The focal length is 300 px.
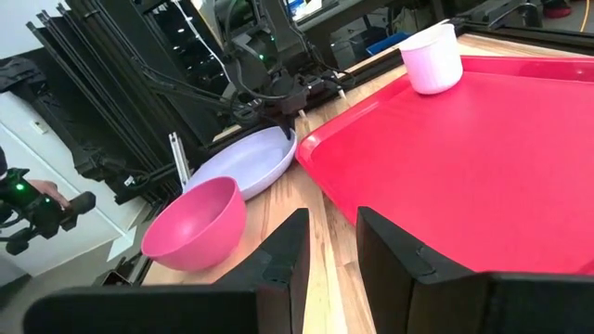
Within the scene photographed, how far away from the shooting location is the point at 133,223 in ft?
9.76

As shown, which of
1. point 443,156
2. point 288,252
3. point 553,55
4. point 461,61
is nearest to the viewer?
point 288,252

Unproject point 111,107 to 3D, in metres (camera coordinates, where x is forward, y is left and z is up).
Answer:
(2.596, 1.671, 0.532)

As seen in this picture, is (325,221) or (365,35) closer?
(325,221)

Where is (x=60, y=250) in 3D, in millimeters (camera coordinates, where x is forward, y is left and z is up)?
(2798, 2288, -770)

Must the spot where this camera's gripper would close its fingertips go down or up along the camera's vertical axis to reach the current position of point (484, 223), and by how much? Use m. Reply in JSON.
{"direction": "down", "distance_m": 0.033}

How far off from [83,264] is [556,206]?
3.38m

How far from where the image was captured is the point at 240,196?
427 millimetres

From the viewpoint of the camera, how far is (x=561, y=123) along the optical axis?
0.33 metres

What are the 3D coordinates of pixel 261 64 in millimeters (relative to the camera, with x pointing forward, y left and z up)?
(484, 68, 167)

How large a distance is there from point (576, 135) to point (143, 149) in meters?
3.08

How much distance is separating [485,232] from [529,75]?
0.29m

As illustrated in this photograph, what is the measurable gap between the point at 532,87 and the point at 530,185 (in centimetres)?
19.6

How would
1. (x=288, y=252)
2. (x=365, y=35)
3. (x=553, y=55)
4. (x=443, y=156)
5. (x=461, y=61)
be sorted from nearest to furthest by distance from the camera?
(x=288, y=252) → (x=443, y=156) → (x=553, y=55) → (x=461, y=61) → (x=365, y=35)

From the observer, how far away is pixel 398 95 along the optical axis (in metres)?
0.58

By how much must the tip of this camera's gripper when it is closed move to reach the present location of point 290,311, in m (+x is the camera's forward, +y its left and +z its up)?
(-0.048, 0.013, -0.011)

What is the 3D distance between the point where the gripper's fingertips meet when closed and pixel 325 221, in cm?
28.3

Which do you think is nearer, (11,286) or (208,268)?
(208,268)

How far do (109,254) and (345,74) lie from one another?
2.75 m

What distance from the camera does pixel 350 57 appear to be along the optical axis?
14.902 ft

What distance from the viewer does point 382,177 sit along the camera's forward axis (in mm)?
403

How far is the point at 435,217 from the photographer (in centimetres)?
31.0

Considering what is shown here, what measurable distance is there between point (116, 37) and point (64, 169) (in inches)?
97.16

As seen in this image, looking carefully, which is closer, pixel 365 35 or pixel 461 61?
pixel 461 61

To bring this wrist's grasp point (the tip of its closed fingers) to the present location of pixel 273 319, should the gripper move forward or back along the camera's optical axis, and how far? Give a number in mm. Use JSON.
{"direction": "back", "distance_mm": 64}

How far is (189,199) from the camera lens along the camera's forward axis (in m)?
0.49

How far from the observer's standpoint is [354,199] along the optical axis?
0.39 meters
